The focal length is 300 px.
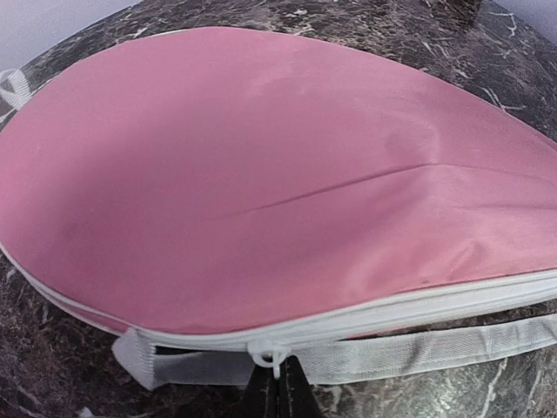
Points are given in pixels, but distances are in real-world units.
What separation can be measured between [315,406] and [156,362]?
0.259 ft

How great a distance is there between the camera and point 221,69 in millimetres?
192

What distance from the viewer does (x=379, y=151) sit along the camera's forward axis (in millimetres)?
159

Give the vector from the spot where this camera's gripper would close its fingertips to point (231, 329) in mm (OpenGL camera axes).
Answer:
(-17, 9, -15)

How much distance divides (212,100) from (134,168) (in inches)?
2.57

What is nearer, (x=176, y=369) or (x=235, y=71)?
(x=176, y=369)

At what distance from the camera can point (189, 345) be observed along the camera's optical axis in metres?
0.107

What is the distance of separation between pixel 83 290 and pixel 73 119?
127 mm

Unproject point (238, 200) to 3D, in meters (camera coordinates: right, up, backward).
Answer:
(-0.015, 0.005, -0.144)

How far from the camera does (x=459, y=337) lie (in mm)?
116

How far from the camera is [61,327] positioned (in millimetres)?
116

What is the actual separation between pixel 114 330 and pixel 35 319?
0.055 m

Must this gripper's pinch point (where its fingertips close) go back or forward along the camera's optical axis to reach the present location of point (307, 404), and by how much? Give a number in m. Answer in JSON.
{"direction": "back", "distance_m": 0.030}

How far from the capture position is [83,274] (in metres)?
0.124

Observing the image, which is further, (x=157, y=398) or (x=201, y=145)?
(x=201, y=145)

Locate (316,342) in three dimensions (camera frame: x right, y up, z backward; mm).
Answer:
(17, -51, -106)

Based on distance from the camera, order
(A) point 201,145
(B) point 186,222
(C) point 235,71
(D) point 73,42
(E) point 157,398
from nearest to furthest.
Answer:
(E) point 157,398 < (B) point 186,222 < (A) point 201,145 < (C) point 235,71 < (D) point 73,42

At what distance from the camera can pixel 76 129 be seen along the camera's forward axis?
17.0 cm

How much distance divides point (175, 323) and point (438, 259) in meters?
0.116

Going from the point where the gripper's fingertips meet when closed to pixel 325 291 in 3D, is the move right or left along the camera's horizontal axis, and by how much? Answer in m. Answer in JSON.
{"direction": "right", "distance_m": 0.019}

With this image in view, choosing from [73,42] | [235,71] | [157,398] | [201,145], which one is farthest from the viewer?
[73,42]

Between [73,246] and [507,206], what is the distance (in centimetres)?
24.1

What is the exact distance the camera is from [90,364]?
0.110 metres

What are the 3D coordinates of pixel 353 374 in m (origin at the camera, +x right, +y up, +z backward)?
(0.035, -0.070, -0.111)

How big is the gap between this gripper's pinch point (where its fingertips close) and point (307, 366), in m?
0.026

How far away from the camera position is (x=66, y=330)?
11.6cm

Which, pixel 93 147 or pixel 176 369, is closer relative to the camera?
pixel 176 369
